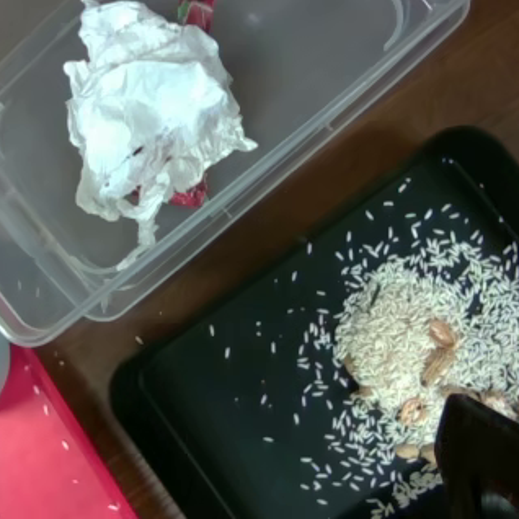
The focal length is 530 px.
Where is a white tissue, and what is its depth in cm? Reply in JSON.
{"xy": [152, 105], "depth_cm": 31.2}
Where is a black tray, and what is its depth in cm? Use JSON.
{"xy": [196, 420], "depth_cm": 34.9}
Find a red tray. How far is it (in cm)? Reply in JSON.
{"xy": [26, 470], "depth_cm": 36.5}
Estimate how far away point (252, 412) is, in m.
0.343
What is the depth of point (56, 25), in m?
0.366
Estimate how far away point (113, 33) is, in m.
0.311
